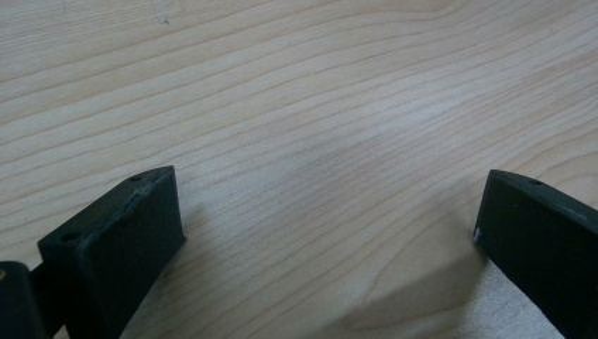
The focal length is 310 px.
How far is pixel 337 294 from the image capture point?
9.1 centimetres

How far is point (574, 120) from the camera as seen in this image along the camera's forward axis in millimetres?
117

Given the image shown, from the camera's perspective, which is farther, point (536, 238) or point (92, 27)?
point (92, 27)

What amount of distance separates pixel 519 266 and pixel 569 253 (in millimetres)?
14

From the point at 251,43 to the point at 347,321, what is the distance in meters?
0.11

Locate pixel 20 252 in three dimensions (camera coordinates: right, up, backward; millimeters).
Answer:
(-88, -26, -96)

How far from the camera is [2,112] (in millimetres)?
117

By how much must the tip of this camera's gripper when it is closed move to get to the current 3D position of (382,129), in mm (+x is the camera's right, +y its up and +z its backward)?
(22, 23, -2)

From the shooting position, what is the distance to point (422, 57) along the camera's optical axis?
13.0 centimetres

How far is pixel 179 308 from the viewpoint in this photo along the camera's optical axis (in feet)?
0.29

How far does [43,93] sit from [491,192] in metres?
0.16

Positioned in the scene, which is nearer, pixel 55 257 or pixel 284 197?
pixel 55 257

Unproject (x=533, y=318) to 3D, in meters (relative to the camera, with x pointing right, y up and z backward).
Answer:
(0.068, -0.043, -0.088)

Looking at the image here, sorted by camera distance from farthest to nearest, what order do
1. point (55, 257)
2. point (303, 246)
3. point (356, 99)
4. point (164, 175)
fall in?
1. point (356, 99)
2. point (303, 246)
3. point (164, 175)
4. point (55, 257)

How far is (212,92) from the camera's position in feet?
0.40

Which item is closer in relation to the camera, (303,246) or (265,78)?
(303,246)

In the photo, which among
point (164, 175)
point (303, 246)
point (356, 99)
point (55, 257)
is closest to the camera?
point (55, 257)

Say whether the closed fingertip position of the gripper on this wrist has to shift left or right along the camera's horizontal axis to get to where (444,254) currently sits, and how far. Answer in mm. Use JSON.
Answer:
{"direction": "right", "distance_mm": 36}

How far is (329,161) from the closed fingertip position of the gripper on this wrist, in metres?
0.01

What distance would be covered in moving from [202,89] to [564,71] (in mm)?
150

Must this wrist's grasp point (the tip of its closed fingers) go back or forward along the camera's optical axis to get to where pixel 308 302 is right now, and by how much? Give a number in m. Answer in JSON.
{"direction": "back", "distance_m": 0.023}

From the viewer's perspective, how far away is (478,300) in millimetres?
90

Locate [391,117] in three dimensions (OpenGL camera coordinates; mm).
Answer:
(35, 20, -117)

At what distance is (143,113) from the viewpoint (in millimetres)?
118

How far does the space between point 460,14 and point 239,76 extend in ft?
0.35

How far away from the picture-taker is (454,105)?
0.12m

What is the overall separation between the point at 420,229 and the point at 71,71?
14.9 cm
